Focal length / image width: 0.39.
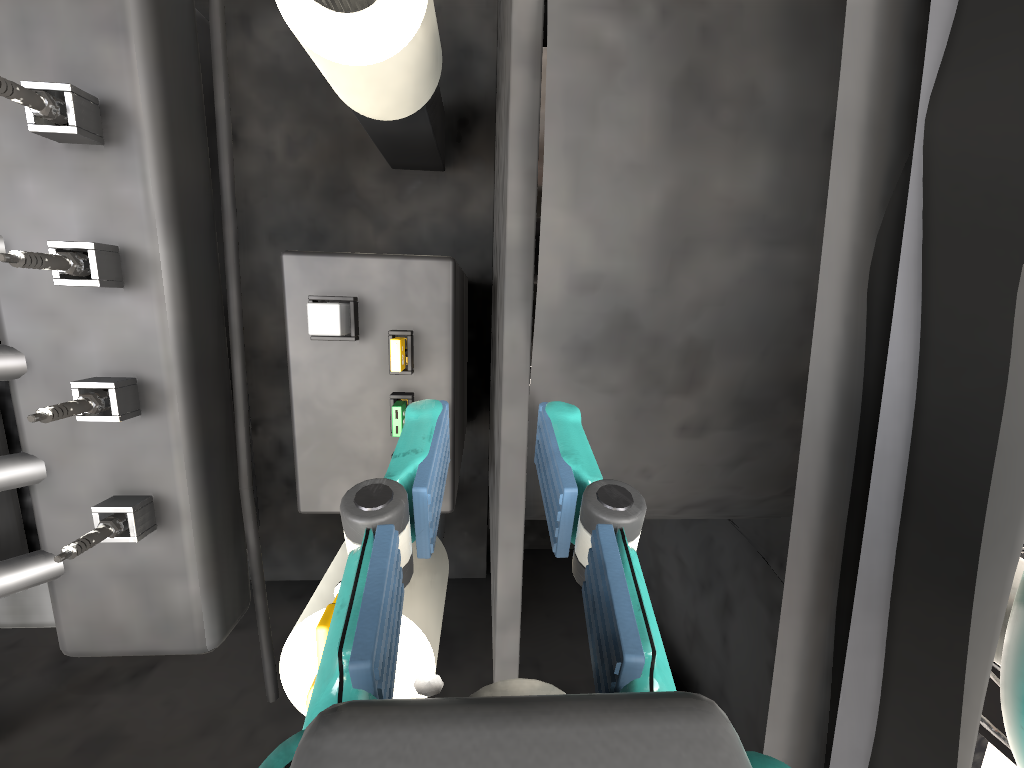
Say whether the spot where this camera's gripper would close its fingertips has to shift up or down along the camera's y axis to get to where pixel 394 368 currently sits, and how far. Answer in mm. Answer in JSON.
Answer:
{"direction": "up", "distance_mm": 37}

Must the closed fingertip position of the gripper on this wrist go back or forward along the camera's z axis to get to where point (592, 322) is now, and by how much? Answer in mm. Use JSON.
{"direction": "forward", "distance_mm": 147}

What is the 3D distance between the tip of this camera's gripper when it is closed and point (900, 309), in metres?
0.147

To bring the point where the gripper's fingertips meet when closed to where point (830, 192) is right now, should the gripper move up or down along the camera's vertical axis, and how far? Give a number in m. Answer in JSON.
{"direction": "up", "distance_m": 0.091}

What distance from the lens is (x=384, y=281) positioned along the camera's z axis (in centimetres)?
39.6

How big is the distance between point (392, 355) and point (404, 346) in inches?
0.82

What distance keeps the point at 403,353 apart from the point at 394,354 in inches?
0.58

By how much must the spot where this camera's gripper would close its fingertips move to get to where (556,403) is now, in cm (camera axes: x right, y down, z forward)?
(2.0, -1.7, 0.5)

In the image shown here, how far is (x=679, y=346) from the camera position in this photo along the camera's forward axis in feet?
0.958

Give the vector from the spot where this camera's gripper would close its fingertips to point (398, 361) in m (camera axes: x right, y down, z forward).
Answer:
(-0.094, -0.043, 0.243)

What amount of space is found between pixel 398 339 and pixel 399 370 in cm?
2.7

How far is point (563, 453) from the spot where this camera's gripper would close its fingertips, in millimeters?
27

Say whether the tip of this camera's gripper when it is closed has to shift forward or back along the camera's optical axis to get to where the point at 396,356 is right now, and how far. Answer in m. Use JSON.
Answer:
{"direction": "forward", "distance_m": 0.241}

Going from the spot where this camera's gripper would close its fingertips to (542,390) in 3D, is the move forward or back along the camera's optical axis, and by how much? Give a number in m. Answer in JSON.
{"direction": "forward", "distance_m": 0.169}

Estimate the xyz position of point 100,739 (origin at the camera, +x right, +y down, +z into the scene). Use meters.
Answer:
(-0.484, 0.418, 0.504)

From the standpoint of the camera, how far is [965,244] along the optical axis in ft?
0.445

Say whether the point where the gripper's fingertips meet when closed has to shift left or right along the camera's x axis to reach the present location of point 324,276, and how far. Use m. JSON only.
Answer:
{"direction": "left", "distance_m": 0.166}

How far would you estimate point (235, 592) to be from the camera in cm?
50.5

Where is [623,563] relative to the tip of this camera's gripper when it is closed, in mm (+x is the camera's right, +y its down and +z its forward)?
(28, 13, -49)

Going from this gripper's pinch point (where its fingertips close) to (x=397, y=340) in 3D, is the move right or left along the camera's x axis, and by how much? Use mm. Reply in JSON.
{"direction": "left", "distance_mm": 94}
